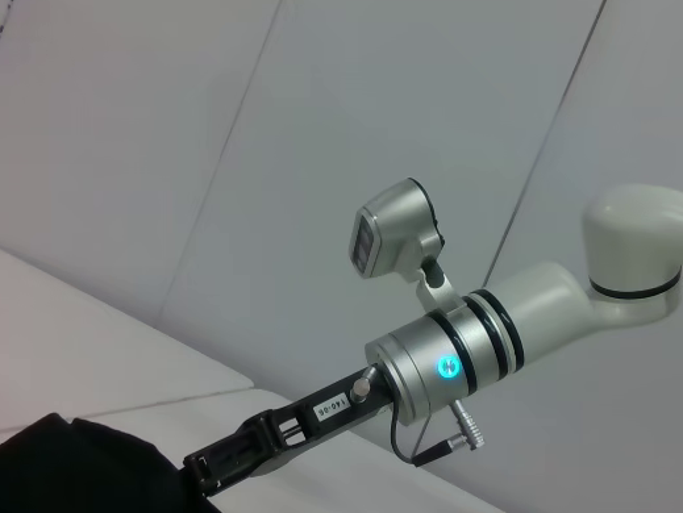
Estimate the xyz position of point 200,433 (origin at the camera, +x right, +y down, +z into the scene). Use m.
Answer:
(-0.126, 0.159, 0.719)

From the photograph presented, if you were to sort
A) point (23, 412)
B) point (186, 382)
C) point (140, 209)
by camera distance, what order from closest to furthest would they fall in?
point (23, 412)
point (186, 382)
point (140, 209)

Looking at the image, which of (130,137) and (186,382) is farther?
(130,137)

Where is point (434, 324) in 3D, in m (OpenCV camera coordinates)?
(0.064, 0.046, 0.547)

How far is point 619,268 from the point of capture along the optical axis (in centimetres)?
54.5

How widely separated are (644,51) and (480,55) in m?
0.172

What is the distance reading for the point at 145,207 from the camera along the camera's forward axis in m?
1.030

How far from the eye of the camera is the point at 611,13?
87.8cm

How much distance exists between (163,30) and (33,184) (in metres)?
0.270

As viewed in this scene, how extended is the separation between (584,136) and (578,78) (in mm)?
65

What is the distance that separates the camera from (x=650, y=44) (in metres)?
0.865

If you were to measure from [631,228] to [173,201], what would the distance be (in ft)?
2.086

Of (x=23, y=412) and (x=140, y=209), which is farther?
(x=140, y=209)

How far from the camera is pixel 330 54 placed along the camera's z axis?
966 millimetres

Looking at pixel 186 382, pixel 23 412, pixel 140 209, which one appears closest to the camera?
pixel 23 412

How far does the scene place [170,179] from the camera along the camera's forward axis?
102.1cm

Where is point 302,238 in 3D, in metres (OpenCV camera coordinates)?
(-0.048, -0.022, 0.968)

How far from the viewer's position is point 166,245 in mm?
1020

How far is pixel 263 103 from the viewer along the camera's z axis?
0.988 metres

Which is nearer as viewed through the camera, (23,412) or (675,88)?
(23,412)

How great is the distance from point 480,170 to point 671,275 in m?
0.384

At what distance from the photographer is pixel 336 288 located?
95.2 cm

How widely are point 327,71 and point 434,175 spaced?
0.185m
